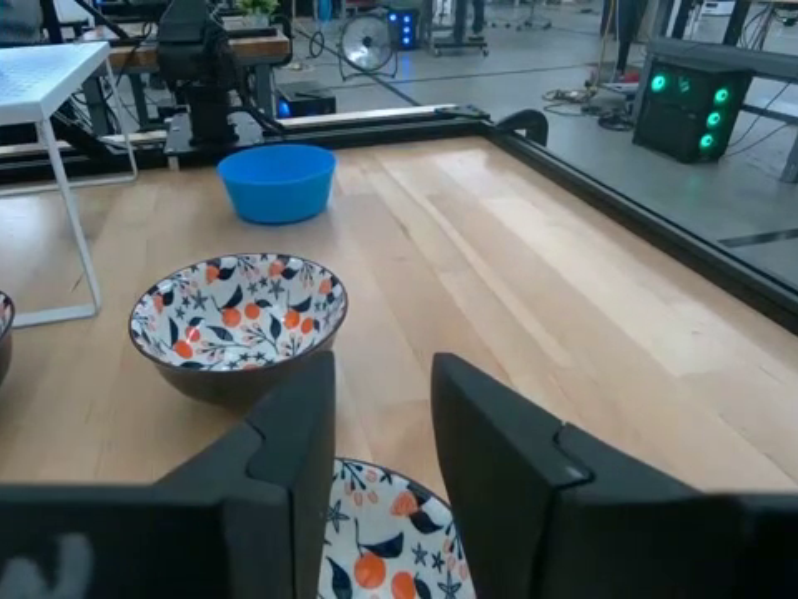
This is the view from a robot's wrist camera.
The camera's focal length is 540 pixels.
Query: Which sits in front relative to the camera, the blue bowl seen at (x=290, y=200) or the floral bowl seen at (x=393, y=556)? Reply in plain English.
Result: Closer: the floral bowl
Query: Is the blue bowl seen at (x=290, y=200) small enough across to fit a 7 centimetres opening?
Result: No.
